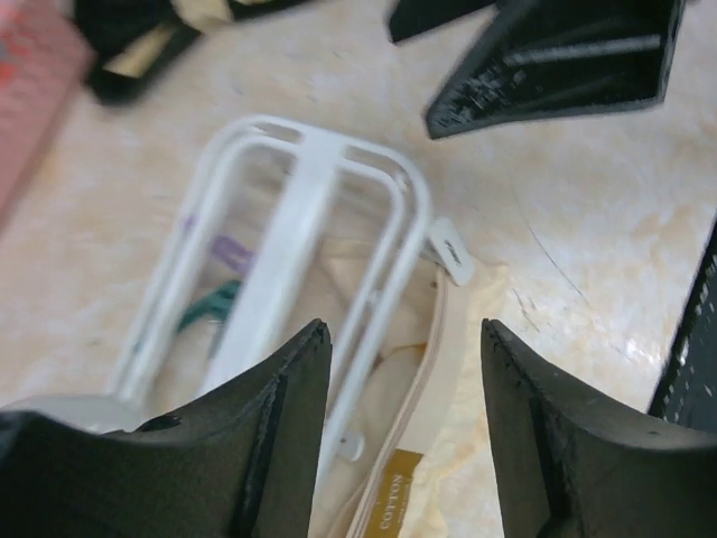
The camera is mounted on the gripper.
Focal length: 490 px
distance from the surface at 77,388 to the surface at 6,356, in inches? Return JSON. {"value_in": 2.1}
Need depth of the surface at 273,483 from the camera. I need it in inches. Return JSON. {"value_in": 3.5}
Give the depth of the surface at 445,380 relative to the camera. I need it in inches. Return JSON. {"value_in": 10.3}
Find the depth of the surface at 306,85. I need it in inches. Return JSON. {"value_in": 14.7}
Report the depth value at the surface at 577,42. I need it in inches. Return JSON. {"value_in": 5.8}
Estimate how far from the lens the surface at 77,388 is. I need it in inches. Return JSON. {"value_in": 12.7}
Guess how far the surface at 604,122 is from the lens. I need it in inches. Return JSON. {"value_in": 13.8}
